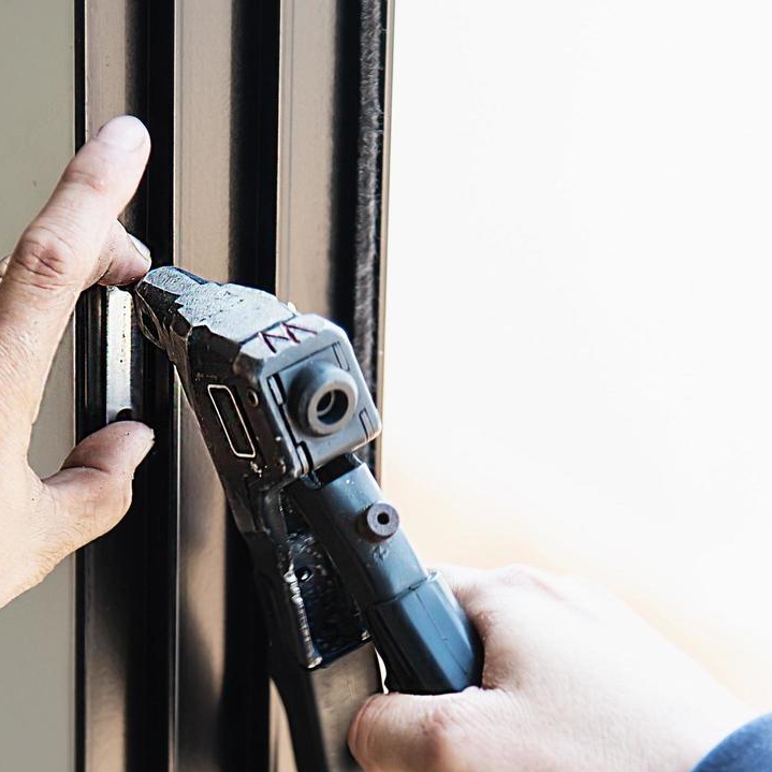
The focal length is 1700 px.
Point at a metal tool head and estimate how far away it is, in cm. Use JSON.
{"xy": [260, 380], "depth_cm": 50.1}
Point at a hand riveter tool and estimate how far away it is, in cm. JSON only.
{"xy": [351, 607], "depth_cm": 57.7}
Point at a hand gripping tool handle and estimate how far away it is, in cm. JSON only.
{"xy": [455, 665], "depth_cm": 54.8}
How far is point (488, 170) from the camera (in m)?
0.63
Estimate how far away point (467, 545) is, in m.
0.67
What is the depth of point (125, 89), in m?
0.58
